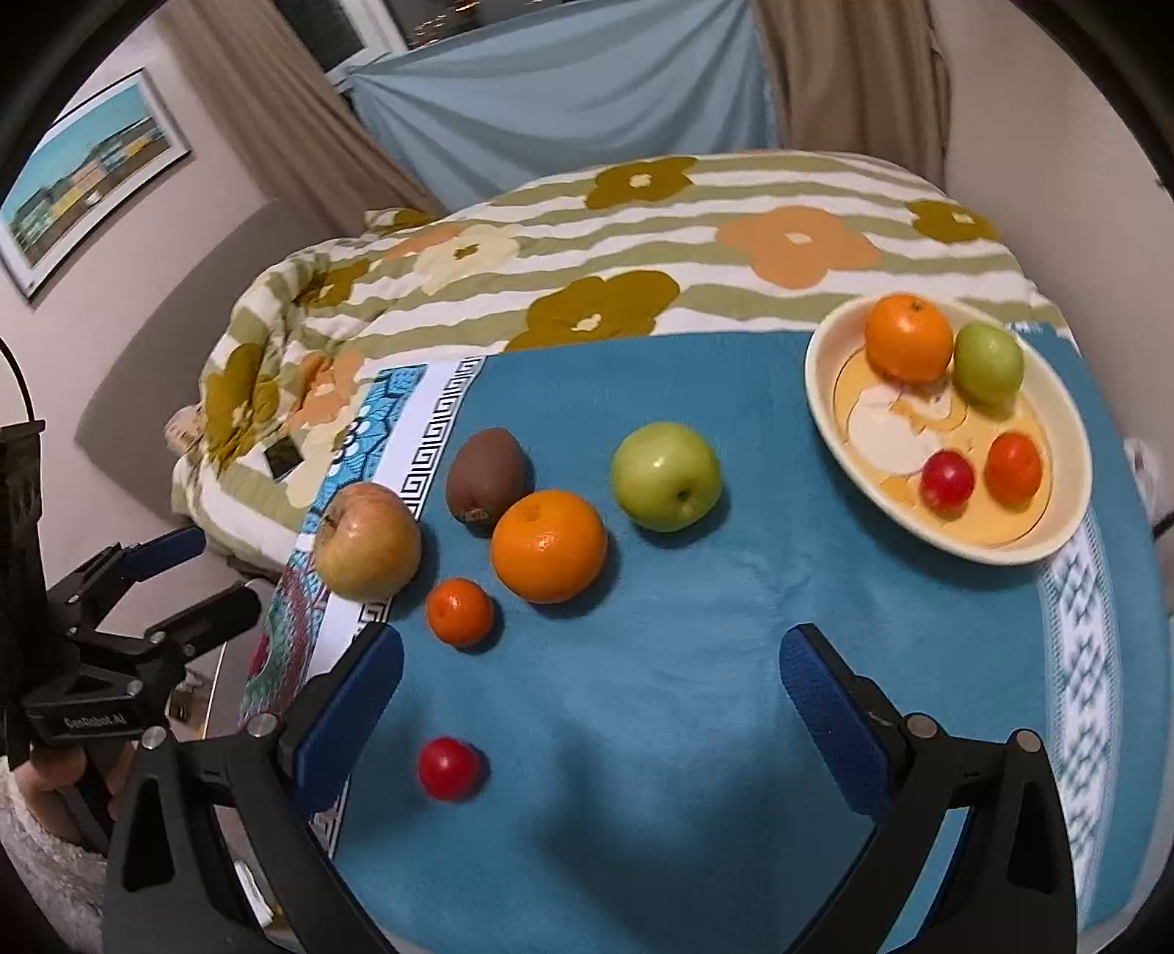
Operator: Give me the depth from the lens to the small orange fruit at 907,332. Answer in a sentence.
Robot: The depth of the small orange fruit at 907,332 is 20.0 centimetres.
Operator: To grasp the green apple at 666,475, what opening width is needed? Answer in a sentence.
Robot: A grasp on the green apple at 666,475 requires a jaw opening of about 5.1 centimetres.
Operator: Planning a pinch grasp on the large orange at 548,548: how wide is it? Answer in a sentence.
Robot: Edge to edge, the large orange at 548,548 spans 5.6 centimetres.
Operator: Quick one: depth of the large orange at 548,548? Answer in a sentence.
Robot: Along the camera's viewing axis, the large orange at 548,548 is 20.5 centimetres out.
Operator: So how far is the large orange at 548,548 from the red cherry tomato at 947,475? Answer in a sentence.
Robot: As the crow flies, the large orange at 548,548 to the red cherry tomato at 947,475 is 20.2 centimetres.
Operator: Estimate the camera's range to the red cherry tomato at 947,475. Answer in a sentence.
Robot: The red cherry tomato at 947,475 appears at a camera distance of 17.1 centimetres.
